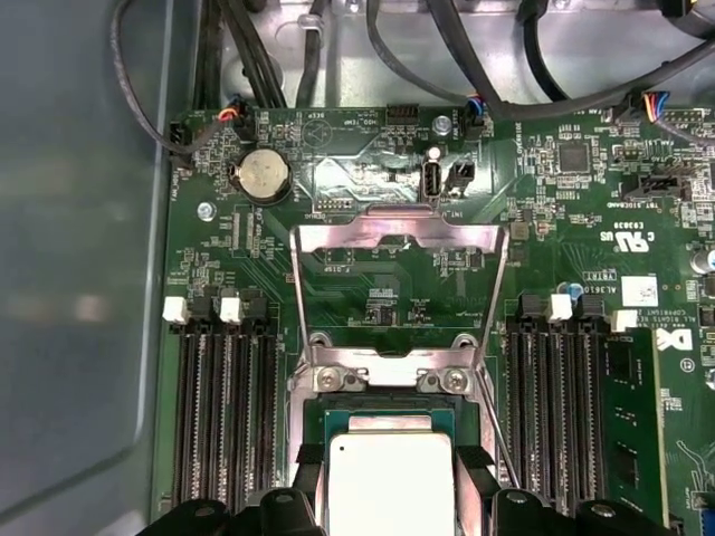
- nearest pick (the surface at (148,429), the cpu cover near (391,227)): cpu cover near (391,227)
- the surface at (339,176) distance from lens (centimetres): 18
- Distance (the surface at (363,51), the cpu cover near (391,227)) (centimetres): 12
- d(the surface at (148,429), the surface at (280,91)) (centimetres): 15
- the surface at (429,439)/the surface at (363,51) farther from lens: surface at (363,51)
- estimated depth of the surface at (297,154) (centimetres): 18
